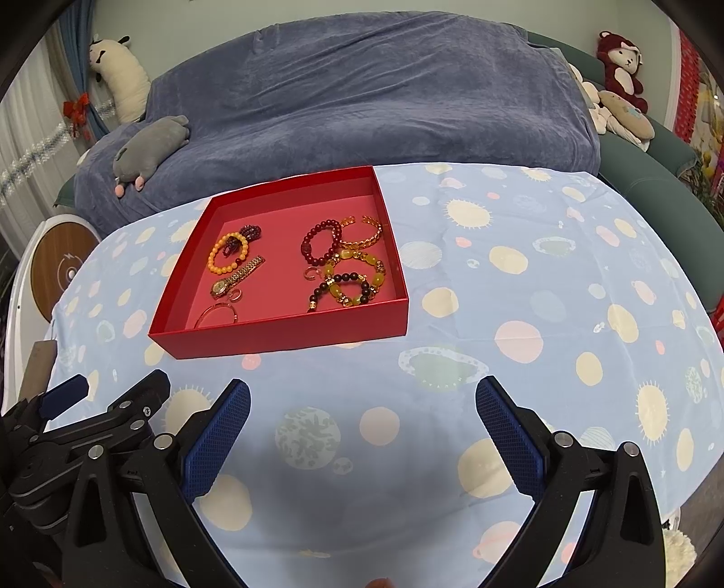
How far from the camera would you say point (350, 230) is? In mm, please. 338
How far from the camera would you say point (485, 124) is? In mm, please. 735
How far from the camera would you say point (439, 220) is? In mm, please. 337
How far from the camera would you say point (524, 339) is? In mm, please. 223
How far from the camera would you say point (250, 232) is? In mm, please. 347
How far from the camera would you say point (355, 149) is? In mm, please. 775
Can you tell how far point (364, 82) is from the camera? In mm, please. 885
